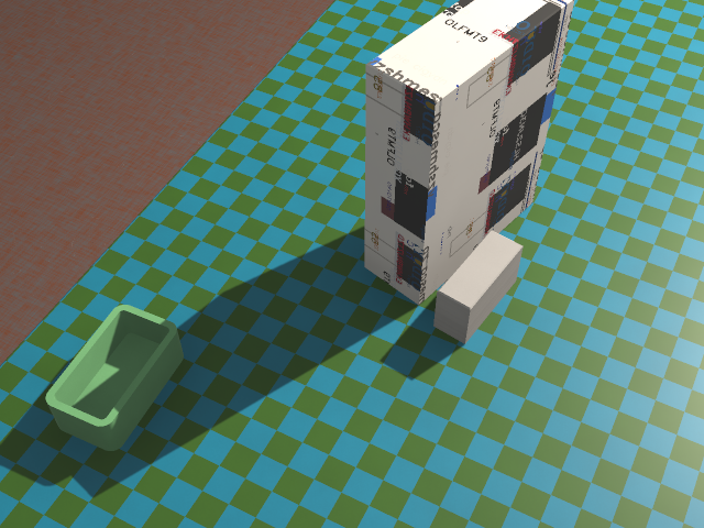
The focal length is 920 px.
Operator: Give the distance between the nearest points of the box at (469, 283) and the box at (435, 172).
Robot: About 1.0 cm.
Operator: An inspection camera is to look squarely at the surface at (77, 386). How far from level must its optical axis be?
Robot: About 1°.
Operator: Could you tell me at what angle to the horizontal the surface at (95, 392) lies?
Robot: About 0°.
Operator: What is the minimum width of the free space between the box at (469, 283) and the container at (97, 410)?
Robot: About 14.9 cm.
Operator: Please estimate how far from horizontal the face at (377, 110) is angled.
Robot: About 90°.
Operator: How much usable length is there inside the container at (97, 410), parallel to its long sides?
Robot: About 6.6 cm.
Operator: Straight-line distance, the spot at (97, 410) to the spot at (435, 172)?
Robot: About 22.8 cm.
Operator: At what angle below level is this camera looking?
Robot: About 50°.
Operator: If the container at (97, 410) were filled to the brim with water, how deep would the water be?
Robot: About 2.2 cm.
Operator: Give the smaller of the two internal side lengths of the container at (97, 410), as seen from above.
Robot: About 3.4 cm.
